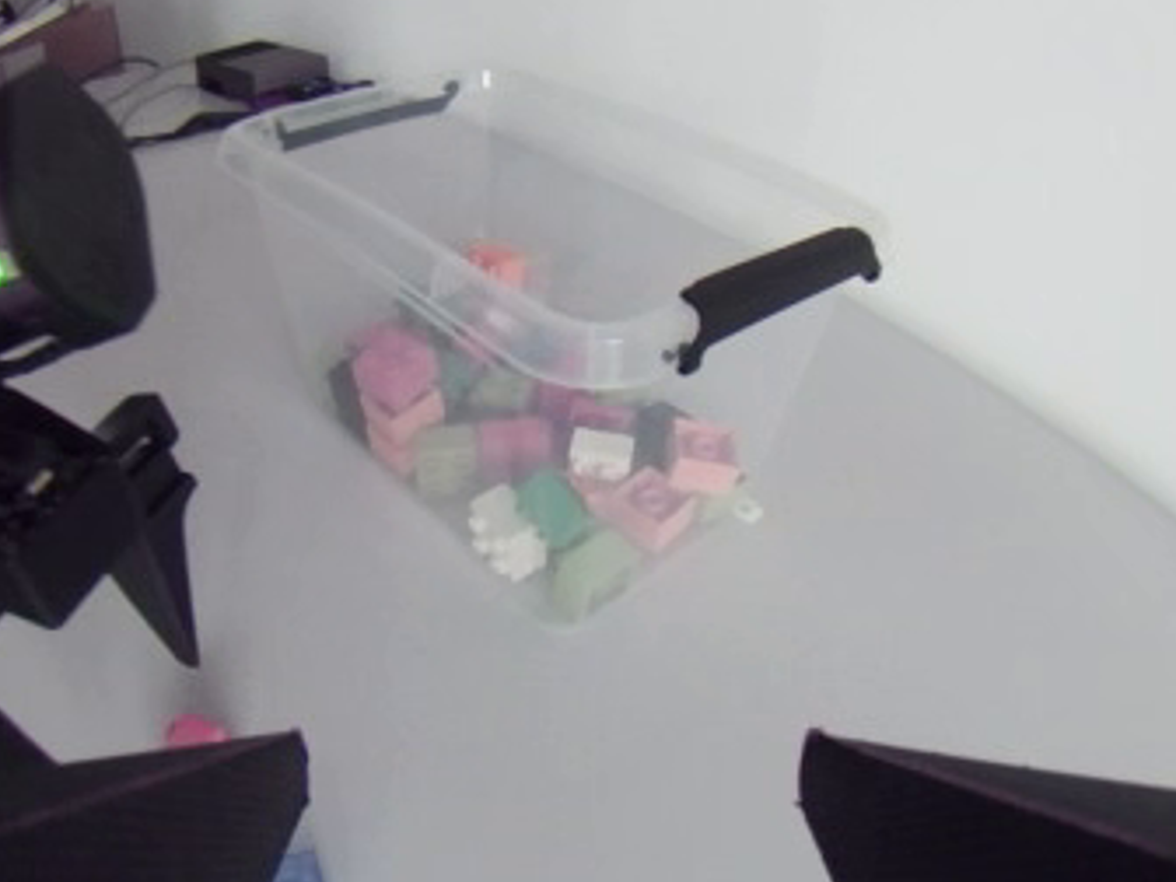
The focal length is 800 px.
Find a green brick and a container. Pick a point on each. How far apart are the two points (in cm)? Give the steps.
Green brick: at (600, 565), depth ≈ 34.2 cm
Container: at (561, 267), depth ≈ 45.4 cm
Gap across the image ≈ 17.5 cm
Depth gap = 45.4 − 34.2 = 11.2 cm
Straight-line distance = √(gap across the image² + depth gap²) = √(17.5² + 11.2²) = 20.8 cm
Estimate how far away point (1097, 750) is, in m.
0.33
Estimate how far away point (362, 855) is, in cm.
28.6
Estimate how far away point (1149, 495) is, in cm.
47.7
